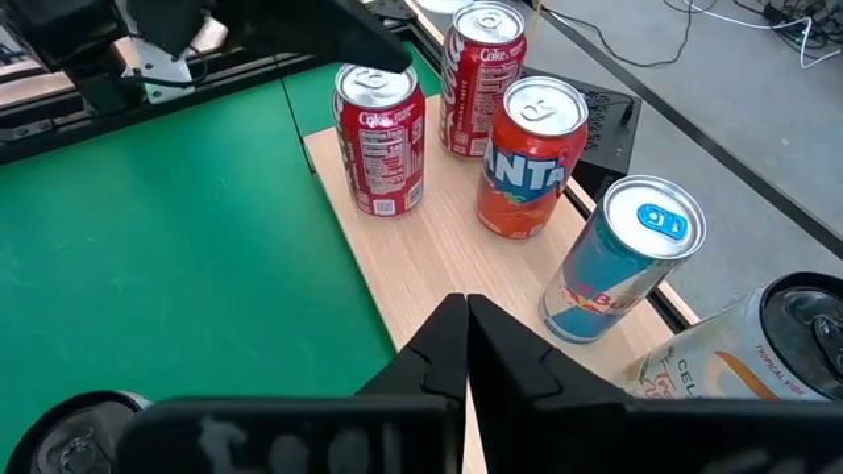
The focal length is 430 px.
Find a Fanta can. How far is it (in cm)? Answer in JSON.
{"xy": [530, 157], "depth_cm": 26.9}
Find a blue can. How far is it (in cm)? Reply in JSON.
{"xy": [626, 257], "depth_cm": 21.0}
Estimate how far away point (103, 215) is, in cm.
42.3
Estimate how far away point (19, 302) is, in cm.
37.3
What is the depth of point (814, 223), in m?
1.440
